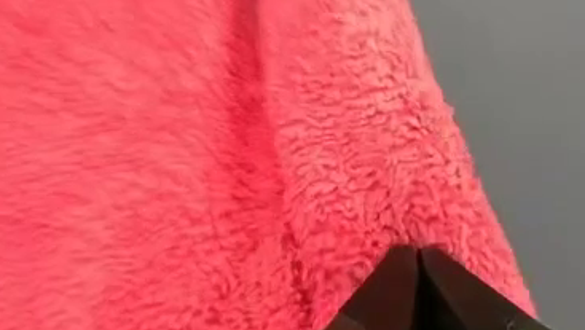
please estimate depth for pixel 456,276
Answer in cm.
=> 8.6
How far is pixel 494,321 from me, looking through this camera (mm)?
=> 68
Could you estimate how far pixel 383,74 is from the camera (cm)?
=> 12.5
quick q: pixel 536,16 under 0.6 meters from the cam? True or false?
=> True
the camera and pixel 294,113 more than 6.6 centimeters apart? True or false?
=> True
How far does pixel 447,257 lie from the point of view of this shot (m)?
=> 0.096
